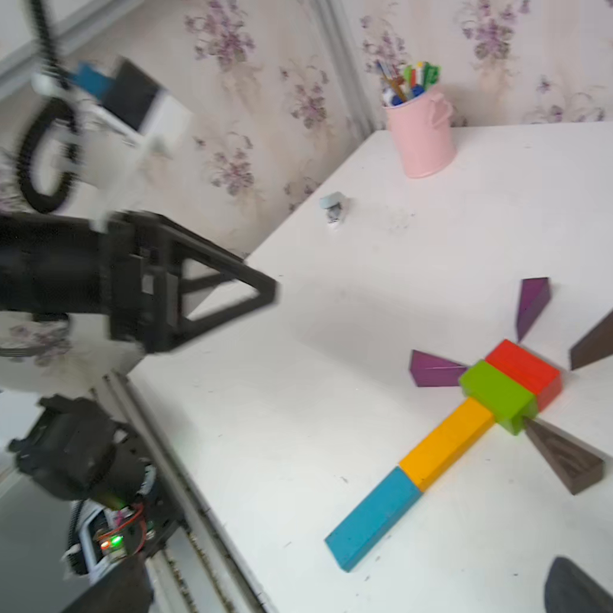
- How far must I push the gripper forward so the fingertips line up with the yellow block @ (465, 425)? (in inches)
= 9.2
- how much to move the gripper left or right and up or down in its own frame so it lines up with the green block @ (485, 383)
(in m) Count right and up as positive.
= [0.131, -0.096]
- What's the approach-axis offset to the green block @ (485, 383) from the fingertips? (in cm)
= 25.0
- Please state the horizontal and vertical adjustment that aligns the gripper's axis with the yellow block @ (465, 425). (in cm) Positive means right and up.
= [11.3, -12.8]
